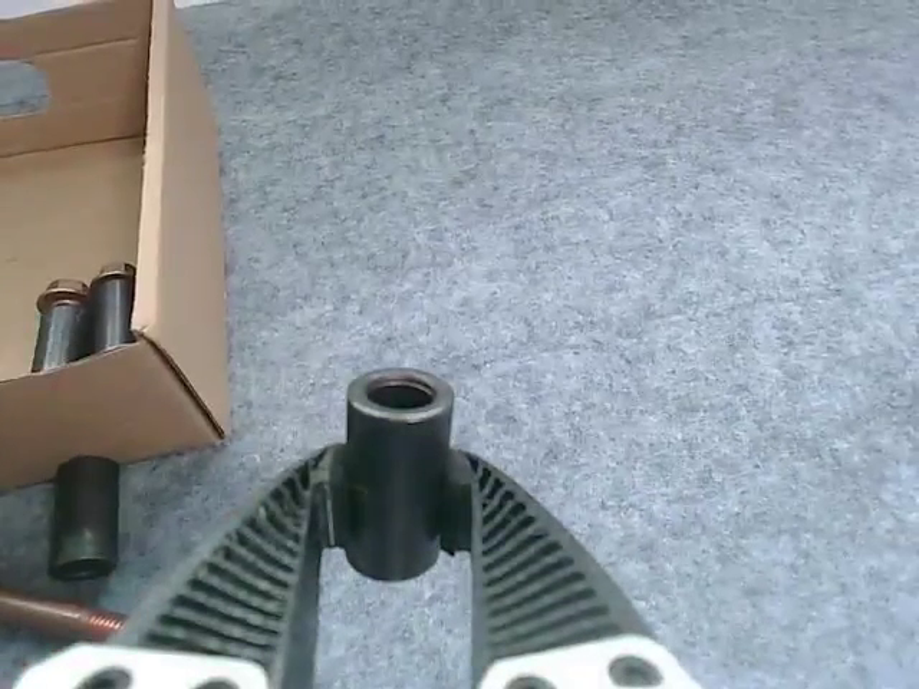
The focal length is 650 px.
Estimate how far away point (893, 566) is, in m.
0.197
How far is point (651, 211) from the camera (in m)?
0.286
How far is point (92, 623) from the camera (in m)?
0.189
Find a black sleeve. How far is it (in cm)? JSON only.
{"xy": [395, 475], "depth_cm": 11.0}
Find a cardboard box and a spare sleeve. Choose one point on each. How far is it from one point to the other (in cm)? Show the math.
Cardboard box: at (180, 259), depth ≈ 21.3 cm
Spare sleeve: at (85, 518), depth ≈ 19.6 cm
Gap across the image ≈ 8.3 cm
Depth gap = 21.3 − 19.6 = 1.7 cm
Total distance = √(gap across the image² + depth gap²) = √(8.3² + 1.7²) = 8.5 cm
